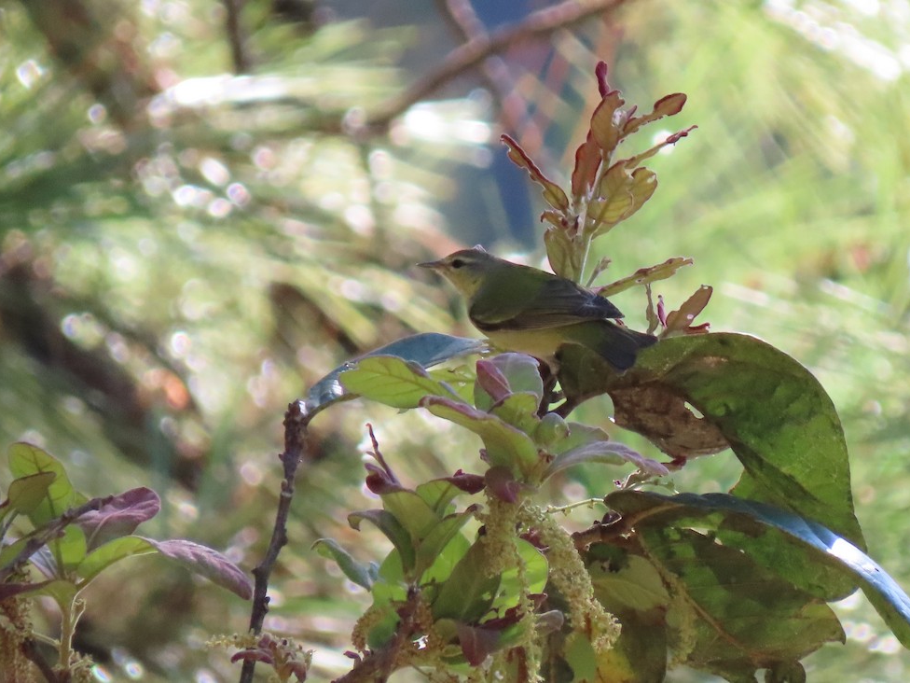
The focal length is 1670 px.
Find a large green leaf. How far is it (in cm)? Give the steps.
Position in the image: (737, 418)
Opposite edges: (568, 348), (849, 476)
Apparent size = √((849 - 568)² + (476 - 348)²) = 309 px
True size ≈ 15.6 cm
Depth = focal length × true size / apparent size = 1670 × 15.6 / 309 = 84.3 cm
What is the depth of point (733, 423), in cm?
84.7
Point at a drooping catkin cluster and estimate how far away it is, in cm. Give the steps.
Position in the image: (573, 581)
Opposite edges: (530, 505), (608, 649)
Apparent size = √((608 - 530)² + (649 - 505)²) = 164 px
True size ≈ 7.6 cm
Depth = focal length × true size / apparent size = 1670 × 7.6 / 164 = 77.4 cm
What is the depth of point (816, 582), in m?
0.831
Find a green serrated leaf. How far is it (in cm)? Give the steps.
Position in the image: (404, 351)
Opposite edges: (307, 396), (482, 340)
Apparent size = √((482 - 307)² + (396 - 340)²) = 184 px
True size ≈ 9.4 cm
Depth = focal length × true size / apparent size = 1670 × 9.4 / 184 = 85.3 cm
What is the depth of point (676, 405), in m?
0.857
